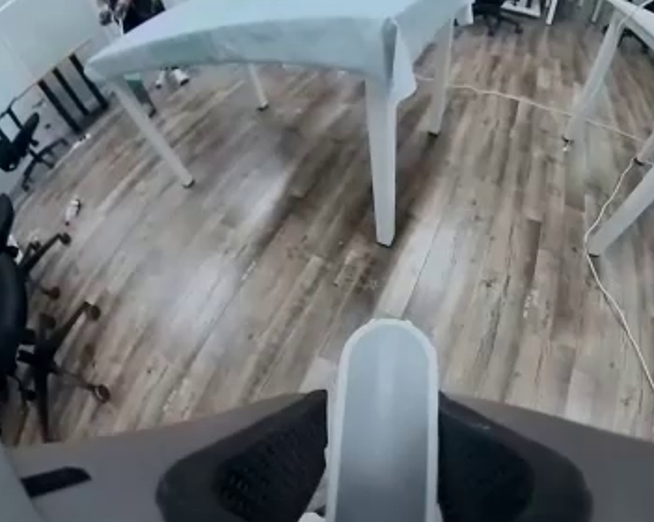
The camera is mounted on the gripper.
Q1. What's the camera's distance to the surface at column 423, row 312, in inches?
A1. 34.1in

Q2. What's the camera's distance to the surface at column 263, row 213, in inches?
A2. 47.5in

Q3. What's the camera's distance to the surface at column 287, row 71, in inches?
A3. 73.3in

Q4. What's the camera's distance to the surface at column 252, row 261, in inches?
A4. 43.3in

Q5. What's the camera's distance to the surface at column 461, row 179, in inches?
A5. 42.9in

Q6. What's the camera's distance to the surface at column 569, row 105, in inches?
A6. 48.1in

